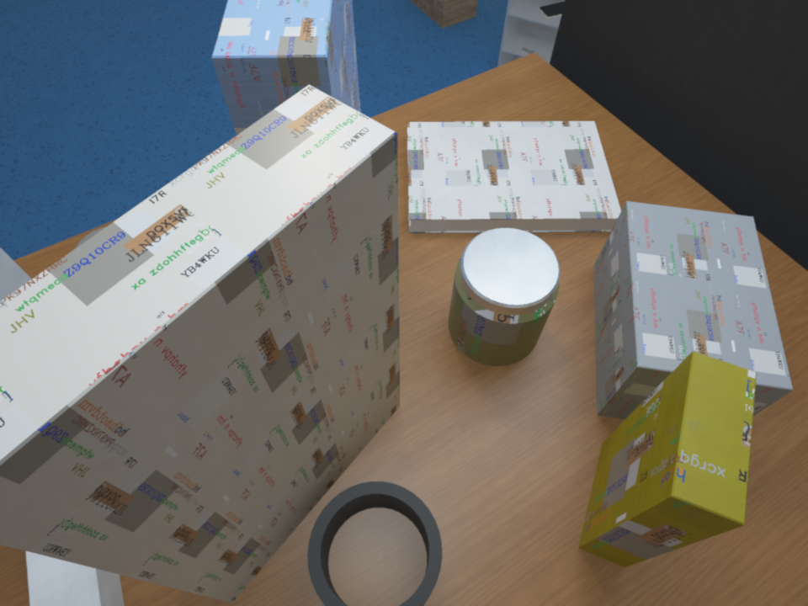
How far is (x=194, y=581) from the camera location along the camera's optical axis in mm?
318

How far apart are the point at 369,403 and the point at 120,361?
0.252 metres

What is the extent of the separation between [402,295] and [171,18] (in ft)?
8.171

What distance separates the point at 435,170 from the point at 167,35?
2274 millimetres

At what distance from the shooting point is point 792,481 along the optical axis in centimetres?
45.1

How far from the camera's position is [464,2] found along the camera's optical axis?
7.678 ft

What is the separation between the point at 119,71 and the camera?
221.9 cm

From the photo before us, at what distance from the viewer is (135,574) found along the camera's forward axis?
10.00 inches

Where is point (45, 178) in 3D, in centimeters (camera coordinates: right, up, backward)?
(-125.0, 43.3, -189.3)

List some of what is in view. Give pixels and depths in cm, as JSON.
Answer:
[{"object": "book", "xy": [508, 178], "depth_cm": 60.6}, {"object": "box", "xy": [682, 304], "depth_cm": 42.6}]

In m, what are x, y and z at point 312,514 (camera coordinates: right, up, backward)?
(-0.073, -0.170, -0.436)

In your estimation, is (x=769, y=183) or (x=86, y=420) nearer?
(x=86, y=420)

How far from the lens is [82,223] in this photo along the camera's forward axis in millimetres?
1785

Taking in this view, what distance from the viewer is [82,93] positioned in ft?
7.023

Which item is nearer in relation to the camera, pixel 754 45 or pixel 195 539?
pixel 195 539

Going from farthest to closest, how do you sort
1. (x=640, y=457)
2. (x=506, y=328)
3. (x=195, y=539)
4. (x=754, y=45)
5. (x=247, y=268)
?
(x=754, y=45)
(x=506, y=328)
(x=640, y=457)
(x=195, y=539)
(x=247, y=268)

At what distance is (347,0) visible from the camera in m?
0.392

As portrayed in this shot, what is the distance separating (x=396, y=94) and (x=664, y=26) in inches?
63.91
